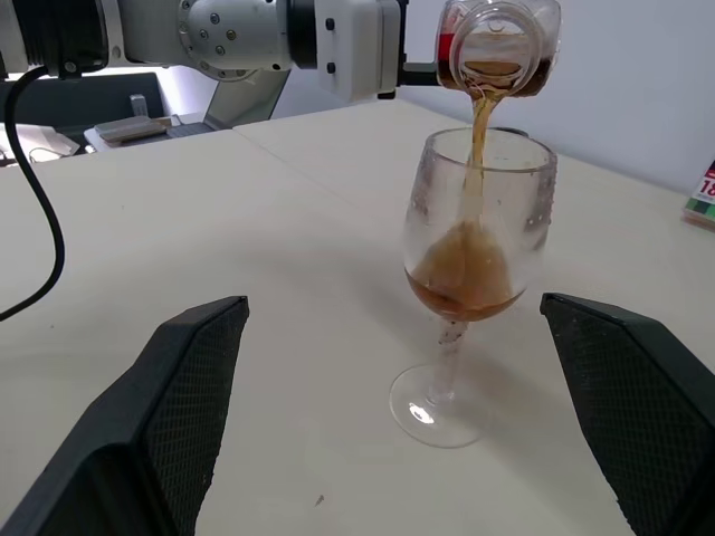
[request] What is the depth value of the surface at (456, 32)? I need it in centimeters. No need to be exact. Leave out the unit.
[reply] 21
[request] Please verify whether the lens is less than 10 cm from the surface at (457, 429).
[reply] No
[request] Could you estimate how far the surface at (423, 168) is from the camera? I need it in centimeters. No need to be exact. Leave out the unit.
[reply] 20
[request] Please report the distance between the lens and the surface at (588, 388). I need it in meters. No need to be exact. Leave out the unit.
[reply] 0.09
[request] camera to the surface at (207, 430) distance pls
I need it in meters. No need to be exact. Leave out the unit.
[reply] 0.08
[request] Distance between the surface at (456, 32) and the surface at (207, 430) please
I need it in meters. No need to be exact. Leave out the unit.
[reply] 0.21
